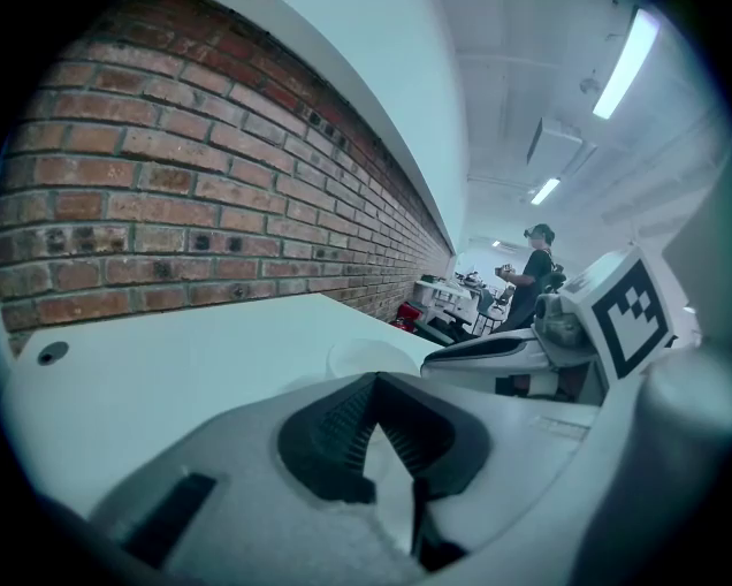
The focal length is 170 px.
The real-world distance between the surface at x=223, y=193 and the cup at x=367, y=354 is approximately 443 millimetres.
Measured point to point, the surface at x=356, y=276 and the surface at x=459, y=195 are 2338 millimetres apart.
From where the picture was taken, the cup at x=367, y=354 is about 218 millimetres away.
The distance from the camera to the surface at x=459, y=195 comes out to 2139 millimetres.
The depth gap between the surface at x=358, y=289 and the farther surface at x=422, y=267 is 1058 millimetres.
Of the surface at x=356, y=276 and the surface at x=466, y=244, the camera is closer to the surface at x=356, y=276.
